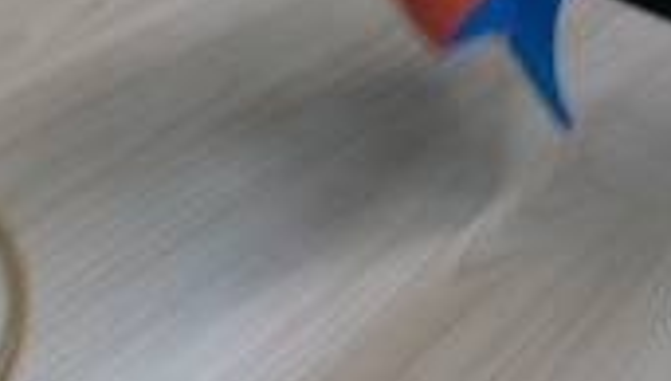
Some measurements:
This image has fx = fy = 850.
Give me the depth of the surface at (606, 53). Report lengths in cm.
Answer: Estimated at 45.2 centimetres.
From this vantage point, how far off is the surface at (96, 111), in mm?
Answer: 348 millimetres, roughly.
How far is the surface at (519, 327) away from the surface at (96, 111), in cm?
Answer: About 18.4 centimetres, straight-line.
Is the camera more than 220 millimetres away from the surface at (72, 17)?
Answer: Yes.
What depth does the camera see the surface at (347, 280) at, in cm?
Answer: Approximately 30.3 centimetres.
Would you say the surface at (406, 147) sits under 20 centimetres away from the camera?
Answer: No.
